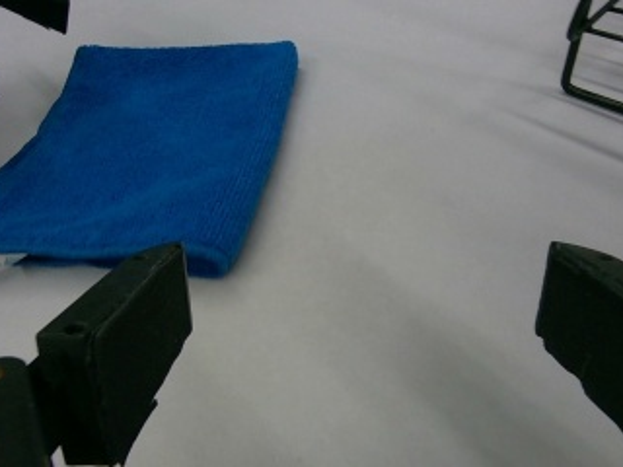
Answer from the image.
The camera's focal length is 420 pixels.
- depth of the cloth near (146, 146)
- approx. 235 millimeters
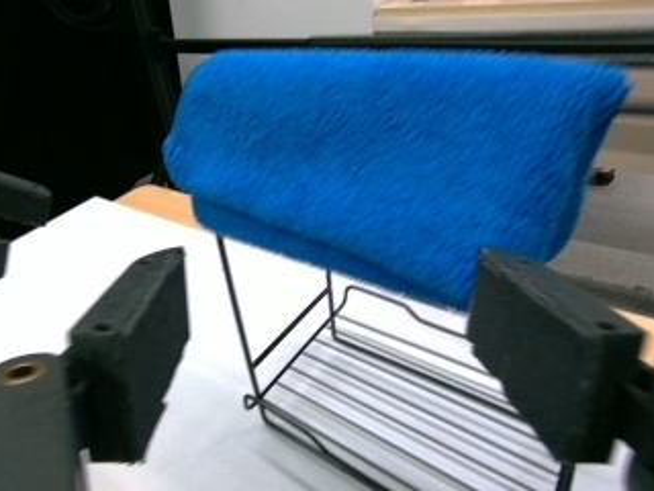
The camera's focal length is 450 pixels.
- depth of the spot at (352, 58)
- approx. 158 millimeters
